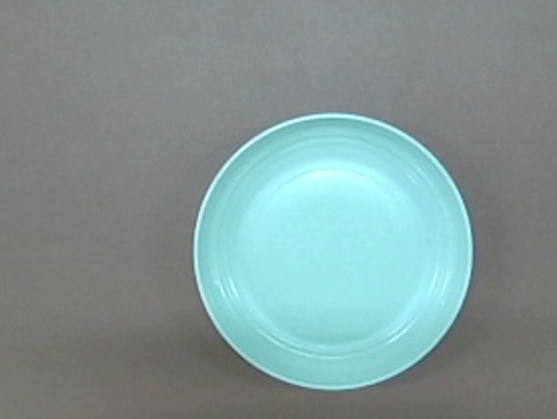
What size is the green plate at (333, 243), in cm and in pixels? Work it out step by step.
Actual span ≈ 19.6 cm
Edge pixels: (195, 251), (471, 251)
Span in pixels = 471 - 195 = 276 px
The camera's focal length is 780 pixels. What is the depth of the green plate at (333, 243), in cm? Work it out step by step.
Distance = focal length * actual span / span in pixels = 780 * 19.6 / 276 = 55.4 cm
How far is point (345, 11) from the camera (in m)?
0.550
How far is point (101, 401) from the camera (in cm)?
59.6
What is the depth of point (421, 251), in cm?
56.6
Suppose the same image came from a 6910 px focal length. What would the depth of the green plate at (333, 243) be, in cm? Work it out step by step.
Distance = focal length * actual span / span in pixels = 6910 * 19.6 / 276 = 490.7 cm
